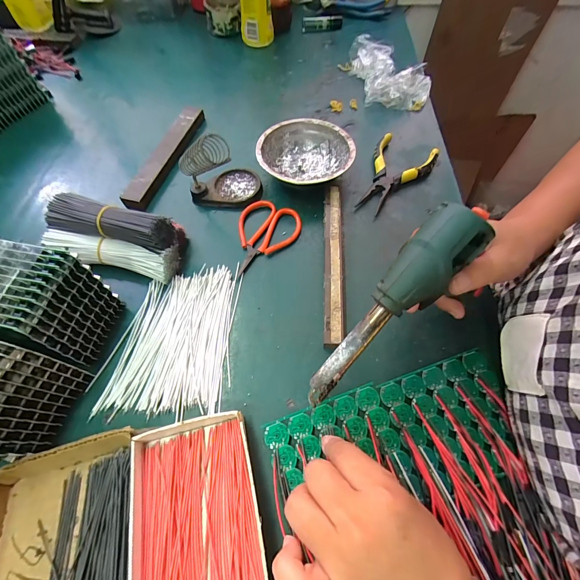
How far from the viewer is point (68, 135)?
0.50 meters

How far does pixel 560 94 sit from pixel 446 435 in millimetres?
984

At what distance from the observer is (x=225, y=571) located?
0.22 m

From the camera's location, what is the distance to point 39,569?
222 mm

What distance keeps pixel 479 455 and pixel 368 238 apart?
24.6 centimetres

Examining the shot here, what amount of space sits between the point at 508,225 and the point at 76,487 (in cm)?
42.4

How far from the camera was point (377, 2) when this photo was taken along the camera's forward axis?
21.55 inches

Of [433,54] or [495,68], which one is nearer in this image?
[433,54]

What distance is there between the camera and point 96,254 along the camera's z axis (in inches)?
13.39

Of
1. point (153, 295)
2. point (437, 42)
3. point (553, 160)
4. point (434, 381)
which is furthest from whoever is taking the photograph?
point (553, 160)

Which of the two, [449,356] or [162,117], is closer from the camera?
[449,356]

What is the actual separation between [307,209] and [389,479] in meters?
0.32

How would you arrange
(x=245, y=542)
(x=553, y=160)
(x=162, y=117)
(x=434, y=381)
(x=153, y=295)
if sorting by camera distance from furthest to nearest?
1. (x=553, y=160)
2. (x=162, y=117)
3. (x=153, y=295)
4. (x=434, y=381)
5. (x=245, y=542)

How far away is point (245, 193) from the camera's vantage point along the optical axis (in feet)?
1.34

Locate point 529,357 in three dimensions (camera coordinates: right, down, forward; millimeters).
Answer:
(174, 49, 217)

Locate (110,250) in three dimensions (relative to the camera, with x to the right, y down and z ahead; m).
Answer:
(-0.202, -0.045, 0.336)

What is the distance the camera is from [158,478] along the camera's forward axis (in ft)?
0.81

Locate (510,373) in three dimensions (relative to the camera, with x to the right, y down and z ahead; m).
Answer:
(0.174, 0.066, 0.237)

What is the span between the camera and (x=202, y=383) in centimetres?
28.9

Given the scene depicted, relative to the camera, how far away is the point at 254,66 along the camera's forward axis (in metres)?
0.52

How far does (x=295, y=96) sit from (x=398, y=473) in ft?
1.79

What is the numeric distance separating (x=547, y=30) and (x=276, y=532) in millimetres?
1027

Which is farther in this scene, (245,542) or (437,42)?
(437,42)
